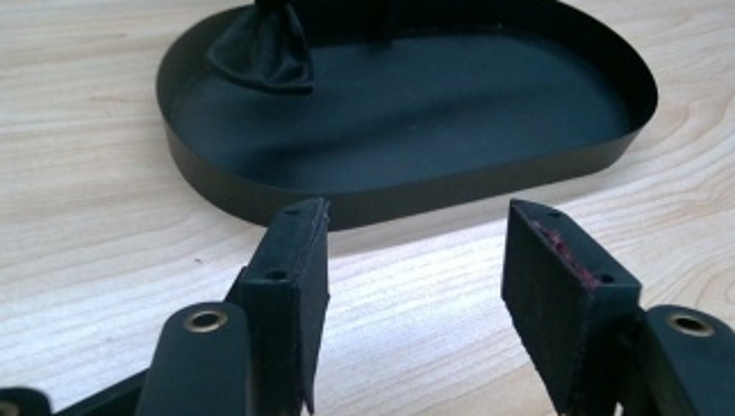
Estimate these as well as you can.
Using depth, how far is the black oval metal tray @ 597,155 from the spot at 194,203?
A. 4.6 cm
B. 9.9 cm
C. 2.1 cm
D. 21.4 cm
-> D
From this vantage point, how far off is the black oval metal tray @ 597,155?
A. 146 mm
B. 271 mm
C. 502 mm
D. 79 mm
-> B
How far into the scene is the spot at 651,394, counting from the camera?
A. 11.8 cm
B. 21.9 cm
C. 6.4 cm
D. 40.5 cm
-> C
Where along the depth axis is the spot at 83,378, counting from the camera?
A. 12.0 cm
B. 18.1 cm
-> B
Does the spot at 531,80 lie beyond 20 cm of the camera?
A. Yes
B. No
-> A
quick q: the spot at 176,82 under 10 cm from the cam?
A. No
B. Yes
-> A
